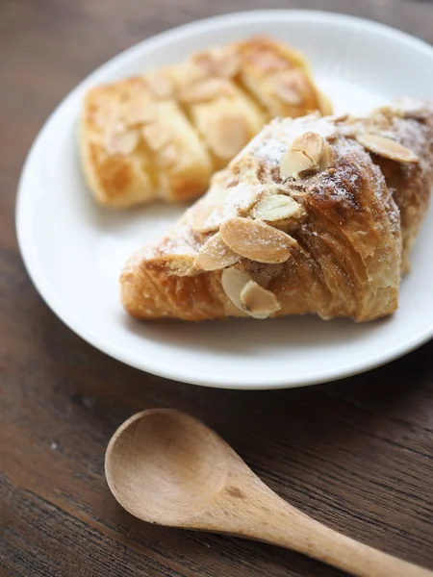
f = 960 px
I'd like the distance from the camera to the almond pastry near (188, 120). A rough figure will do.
35 cm.

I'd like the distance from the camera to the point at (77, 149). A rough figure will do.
35 cm.

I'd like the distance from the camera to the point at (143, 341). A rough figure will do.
29 cm.

